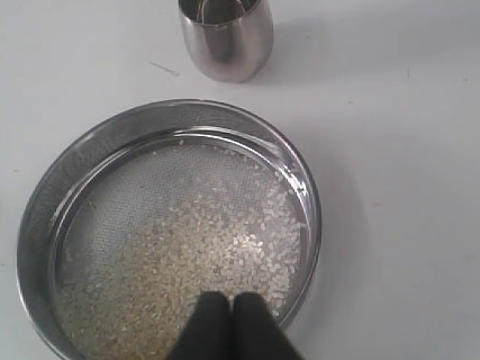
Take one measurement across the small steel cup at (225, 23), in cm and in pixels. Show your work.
Real span ≈ 7.0 cm
Endpoints: (184, 32), (270, 15)
Span in pixels = √((270 − 184)² + (32 − 15)²) = 88 px
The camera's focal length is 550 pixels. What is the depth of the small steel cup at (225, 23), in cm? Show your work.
Depth = focal length × real span ÷ span in pixels = 550 × 7.0 ÷ 88 = 43.8 cm
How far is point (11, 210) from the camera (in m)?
0.449
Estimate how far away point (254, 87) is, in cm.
47.3
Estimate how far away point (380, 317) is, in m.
0.364
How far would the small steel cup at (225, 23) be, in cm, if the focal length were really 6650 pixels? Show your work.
Depth = focal length × real span ÷ span in pixels = 6650 × 7.0 ÷ 88 = 529.0 cm
